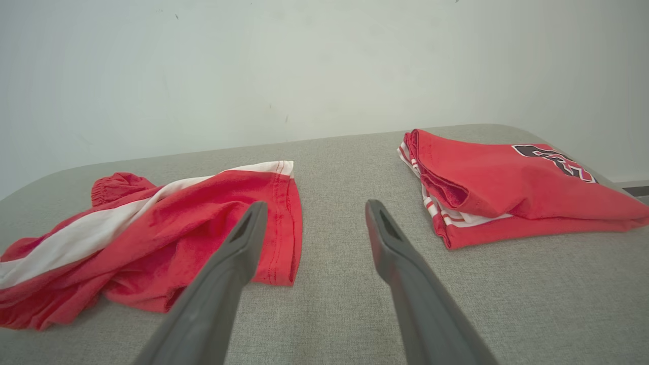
Estimate how far from the lens the surface at [334, 68] is. roughly 55.7 cm
What is the direct line distance between the surface at [253, 325] and the surface at [377, 66]? roughly 56.1 cm
How do the surface at [295, 172] and the surface at [509, 233] compare, which is closer to the camera? the surface at [509, 233]
How far apart are the surface at [295, 172] and the surface at [509, 233] in real space, point to point? roughly 26.0 cm
Identify whichever of the surface at [158, 96] and the surface at [253, 325] lies farther from the camera. the surface at [158, 96]
In this picture, how far from the camera is the surface at [377, 66]? roughly 55.1 cm
Give me the depth of the surface at [314, 309]. roughly 19.7 cm
